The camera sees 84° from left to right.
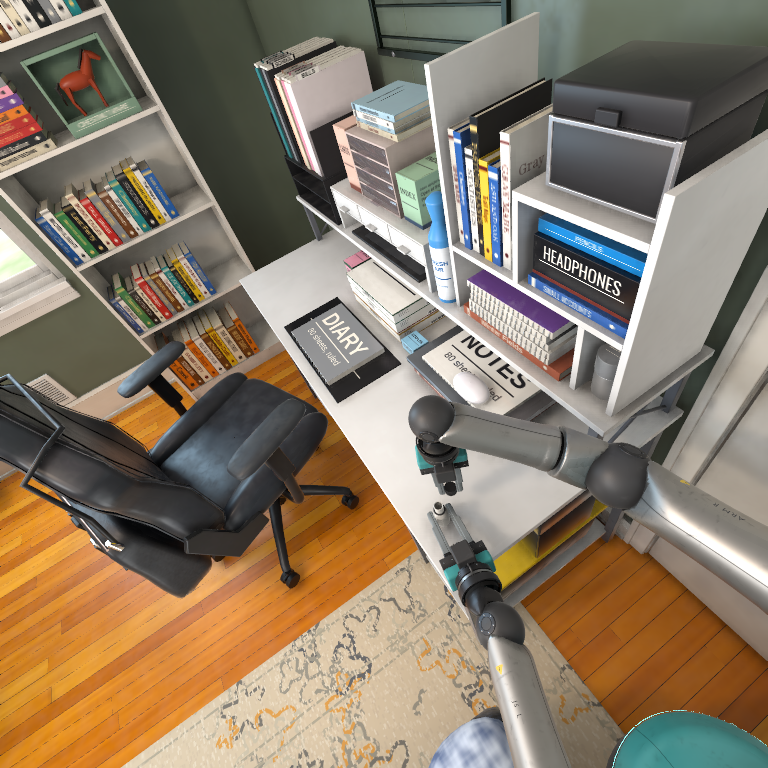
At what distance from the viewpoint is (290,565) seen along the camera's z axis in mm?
1607

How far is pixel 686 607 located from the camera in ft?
4.07

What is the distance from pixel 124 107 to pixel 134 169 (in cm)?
20.2

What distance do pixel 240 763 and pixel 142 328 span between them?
1705mm

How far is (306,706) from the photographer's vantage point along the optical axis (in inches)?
51.32

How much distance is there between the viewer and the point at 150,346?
2.03 metres

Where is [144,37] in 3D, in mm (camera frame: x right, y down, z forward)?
(-916, -1326, 1609)

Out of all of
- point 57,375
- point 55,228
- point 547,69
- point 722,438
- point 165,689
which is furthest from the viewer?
point 57,375

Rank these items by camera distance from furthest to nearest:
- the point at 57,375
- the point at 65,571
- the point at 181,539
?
the point at 57,375
the point at 65,571
the point at 181,539

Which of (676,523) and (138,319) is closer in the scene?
(676,523)

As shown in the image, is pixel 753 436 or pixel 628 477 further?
pixel 753 436

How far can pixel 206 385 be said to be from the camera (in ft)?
7.51

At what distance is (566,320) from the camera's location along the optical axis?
27.76 inches

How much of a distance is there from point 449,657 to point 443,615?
0.12 metres

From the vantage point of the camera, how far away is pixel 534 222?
0.64m

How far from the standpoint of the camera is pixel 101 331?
7.019 ft

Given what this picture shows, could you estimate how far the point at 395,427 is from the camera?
1.00 meters

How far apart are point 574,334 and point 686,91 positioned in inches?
15.69

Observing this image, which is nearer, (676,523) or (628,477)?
(676,523)

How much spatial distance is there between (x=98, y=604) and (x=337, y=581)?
100.8 centimetres

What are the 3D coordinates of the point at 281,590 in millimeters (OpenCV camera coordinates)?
(-379, 763, 1555)

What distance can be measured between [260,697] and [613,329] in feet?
4.93

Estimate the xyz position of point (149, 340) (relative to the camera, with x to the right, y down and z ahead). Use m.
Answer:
(-1.162, -0.215, 2.084)
